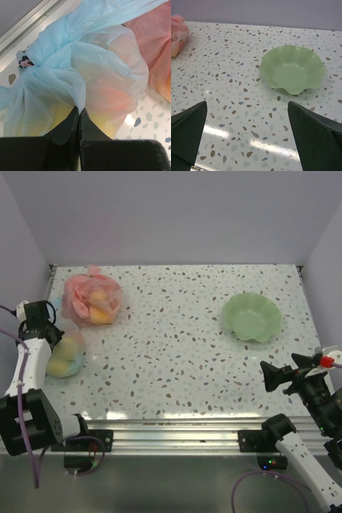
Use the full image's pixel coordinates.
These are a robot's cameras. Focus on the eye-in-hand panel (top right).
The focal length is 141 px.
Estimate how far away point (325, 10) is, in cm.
62.3
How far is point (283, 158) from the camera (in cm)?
39.3
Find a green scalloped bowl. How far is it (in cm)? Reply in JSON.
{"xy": [292, 69], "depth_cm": 56.1}
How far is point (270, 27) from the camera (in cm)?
74.5
